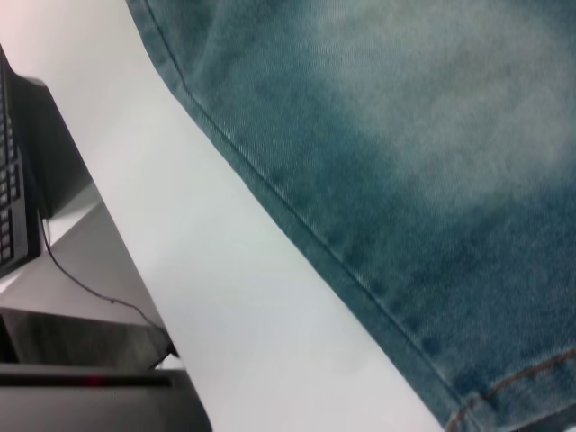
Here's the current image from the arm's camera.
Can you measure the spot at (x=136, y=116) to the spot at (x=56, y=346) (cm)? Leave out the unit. 154.3
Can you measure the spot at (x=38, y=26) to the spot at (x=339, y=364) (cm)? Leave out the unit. 40.3
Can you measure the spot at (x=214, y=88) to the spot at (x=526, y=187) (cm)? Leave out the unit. 19.4
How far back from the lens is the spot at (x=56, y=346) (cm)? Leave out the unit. 170.8
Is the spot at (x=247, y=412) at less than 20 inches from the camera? Yes.
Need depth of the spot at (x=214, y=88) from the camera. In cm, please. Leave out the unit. 33.9
